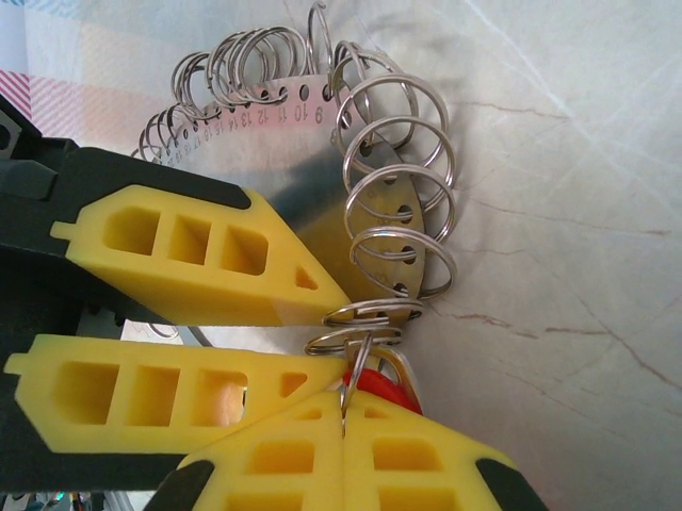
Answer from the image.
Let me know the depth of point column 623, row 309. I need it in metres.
0.066
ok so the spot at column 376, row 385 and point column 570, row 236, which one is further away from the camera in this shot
spot at column 376, row 385
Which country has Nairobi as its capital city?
Kenya
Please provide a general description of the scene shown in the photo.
A flat metal plate with numbered holes along its edge rests on a pale, veined surface, and many silver rings hang from the holes. Yellow and black gripper fingers reach in from the left and the bottom of the view. A small red object is visible near the fingertips.
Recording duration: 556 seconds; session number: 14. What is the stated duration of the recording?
The stated duration of the recording is 556 seconds.
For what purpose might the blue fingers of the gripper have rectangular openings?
The gripper's fingers are yellow rather than blue, and the purpose of their openings cannot be determined from the photo.
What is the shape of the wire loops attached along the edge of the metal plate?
Circular rings
